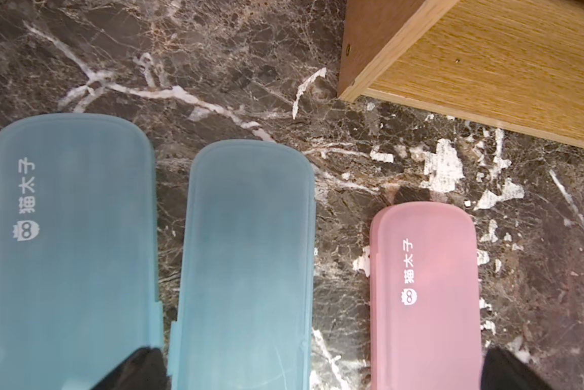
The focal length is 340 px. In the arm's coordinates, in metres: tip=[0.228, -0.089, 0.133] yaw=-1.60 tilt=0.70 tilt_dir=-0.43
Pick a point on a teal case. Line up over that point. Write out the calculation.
Teal case: at (242, 327)
Spot straight below the gripper: (263, 298)
Offset right in the image: about -0.012 m
Offset up in the image: about -0.014 m
Image right, in the arm's axes = (cos(yaw), sin(yaw)) = (cos(-1.60), sin(-1.60)) = (-0.029, -1.000)
Image up, in the arm's axes = (-sin(yaw), cos(yaw)) = (1.000, -0.029)
Move = offset right * image right + offset up * image up = -0.012 * (-0.029, -1.000) + (-0.014) * (1.000, -0.029) = (-0.014, 0.012) m
Goal = tip + move = (0.228, -0.089) + (-0.014, 0.012) = (0.214, -0.077) m
Length of the move = sqrt((-0.014)^2 + 0.012^2) = 0.018 m
Lined up already (within 0.02 m)? 0.018 < 0.02, so yes
